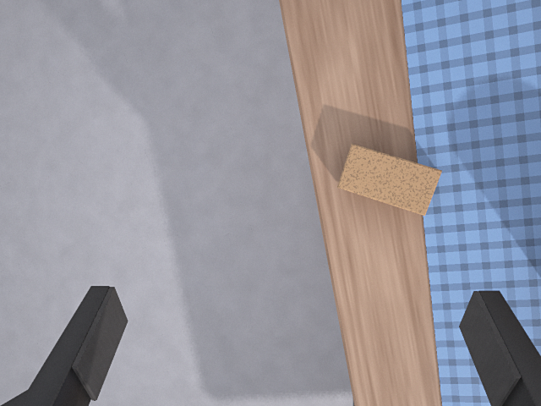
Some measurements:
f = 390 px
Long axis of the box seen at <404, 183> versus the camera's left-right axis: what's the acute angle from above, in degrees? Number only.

17

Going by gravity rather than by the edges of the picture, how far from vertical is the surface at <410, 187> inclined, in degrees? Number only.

90

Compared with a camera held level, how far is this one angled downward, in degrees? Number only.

75

